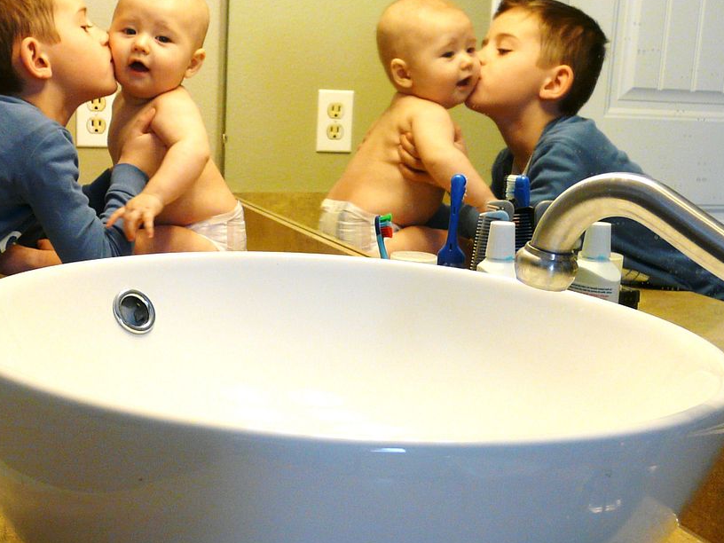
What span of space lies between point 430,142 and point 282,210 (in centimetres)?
54

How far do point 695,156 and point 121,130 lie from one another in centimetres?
112

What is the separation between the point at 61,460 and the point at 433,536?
5.6 inches

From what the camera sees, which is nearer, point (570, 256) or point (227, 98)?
point (570, 256)

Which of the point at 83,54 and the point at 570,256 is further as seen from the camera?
the point at 83,54

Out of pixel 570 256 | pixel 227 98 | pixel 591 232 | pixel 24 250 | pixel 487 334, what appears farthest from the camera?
pixel 227 98

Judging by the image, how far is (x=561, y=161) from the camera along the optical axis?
1.00m

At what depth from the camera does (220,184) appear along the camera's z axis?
1719 millimetres

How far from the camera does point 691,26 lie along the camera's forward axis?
845 millimetres

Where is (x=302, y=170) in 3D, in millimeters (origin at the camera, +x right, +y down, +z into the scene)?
(-104, -172, 1731)

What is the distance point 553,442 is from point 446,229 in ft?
2.78

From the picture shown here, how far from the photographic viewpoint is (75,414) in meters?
0.36

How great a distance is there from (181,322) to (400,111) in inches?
27.2

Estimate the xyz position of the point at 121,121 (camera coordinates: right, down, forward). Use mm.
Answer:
(-413, -259, 1719)

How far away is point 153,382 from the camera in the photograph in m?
0.72

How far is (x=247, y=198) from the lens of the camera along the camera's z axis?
6.03ft

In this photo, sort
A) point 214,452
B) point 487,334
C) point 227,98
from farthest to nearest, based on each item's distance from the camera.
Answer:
1. point 227,98
2. point 487,334
3. point 214,452

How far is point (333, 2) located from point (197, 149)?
12.8 inches

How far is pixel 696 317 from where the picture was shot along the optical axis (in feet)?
2.62

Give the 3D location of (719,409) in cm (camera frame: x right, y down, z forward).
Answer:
(14, 5, 41)

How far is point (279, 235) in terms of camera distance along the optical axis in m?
1.68

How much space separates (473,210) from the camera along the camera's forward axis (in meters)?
1.10

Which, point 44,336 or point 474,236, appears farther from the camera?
point 474,236
